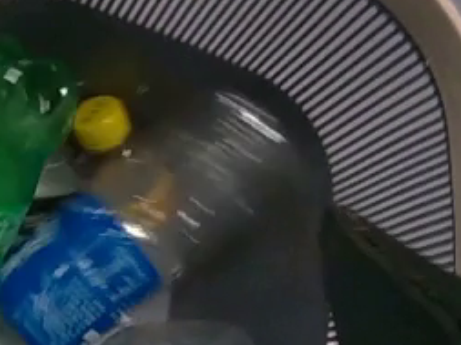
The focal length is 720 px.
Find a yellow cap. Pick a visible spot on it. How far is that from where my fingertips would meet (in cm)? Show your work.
Where the fingertips would meet: at (134, 220), depth: about 14.9 cm
Yellow cap: at (102, 123), depth: about 44.0 cm
Ahead = object depth - fingertip depth = 44.0 - 14.9 = 29.1 cm
Right of the fingertips: about -3.2 cm
Down from the fingertips: about -2.7 cm
Total distance = sqrt(ahead^2 + right^2 + down^2) = sqrt(29.1^2 + (-3.2)^2 + (-2.7)^2) = 29.4 cm
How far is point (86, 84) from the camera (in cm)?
43.2
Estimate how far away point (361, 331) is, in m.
0.125
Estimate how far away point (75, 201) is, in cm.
35.6
